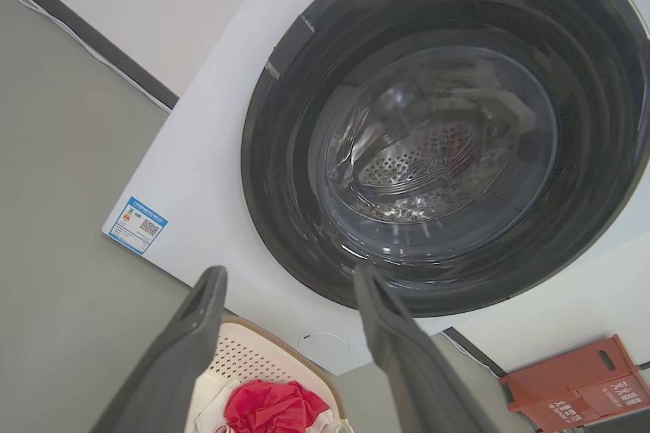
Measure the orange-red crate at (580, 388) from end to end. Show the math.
Actual size: about 48.1 cm
Endpoints: (513, 411), (638, 370)
Apparent size = sqrt((638 - 513)^2 + (411 - 370)^2) = 132 px
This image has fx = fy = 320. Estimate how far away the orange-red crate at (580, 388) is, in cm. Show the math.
Depth = focal length * actual size / apparent size = 320 * 48.1 / 132 = 116.6 cm
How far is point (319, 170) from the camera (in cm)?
45.0
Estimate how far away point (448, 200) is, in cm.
49.2
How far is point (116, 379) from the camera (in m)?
0.479
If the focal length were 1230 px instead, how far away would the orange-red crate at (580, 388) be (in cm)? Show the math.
Depth = focal length * actual size / apparent size = 1230 * 48.1 / 132 = 448.2 cm
